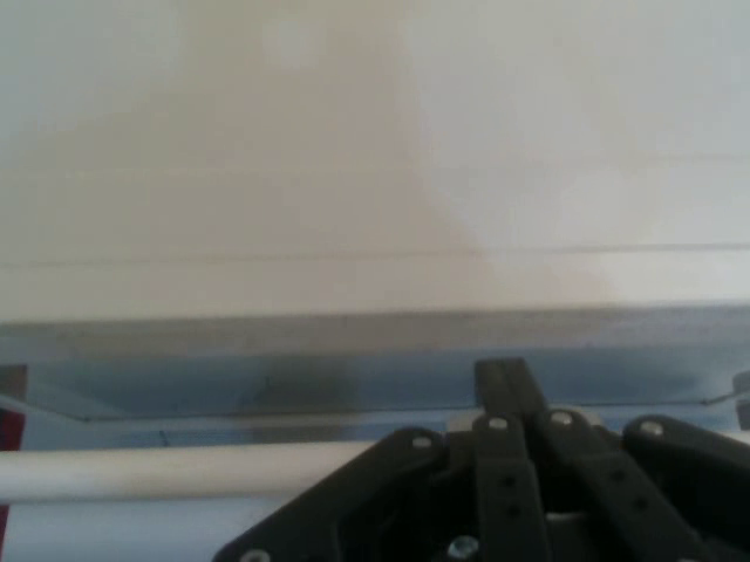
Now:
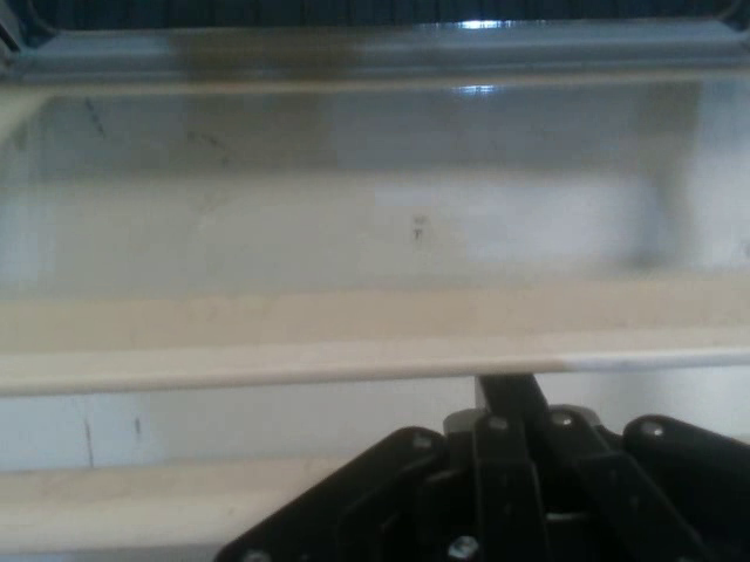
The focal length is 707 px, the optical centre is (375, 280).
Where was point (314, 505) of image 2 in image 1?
on the gripper
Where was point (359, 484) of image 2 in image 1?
on the gripper
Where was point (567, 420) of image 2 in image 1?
on the gripper
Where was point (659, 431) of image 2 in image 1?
on the gripper
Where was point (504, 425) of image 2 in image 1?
on the gripper
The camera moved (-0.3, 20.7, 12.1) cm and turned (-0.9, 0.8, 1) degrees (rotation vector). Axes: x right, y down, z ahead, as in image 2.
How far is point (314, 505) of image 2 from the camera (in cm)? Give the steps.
Same point in image 1: it moves with the camera, so can't triangulate
Depth ≈ 11.2 cm
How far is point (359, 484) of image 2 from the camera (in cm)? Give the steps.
Same point in image 1: it moves with the camera, so can't triangulate
Depth ≈ 11.8 cm
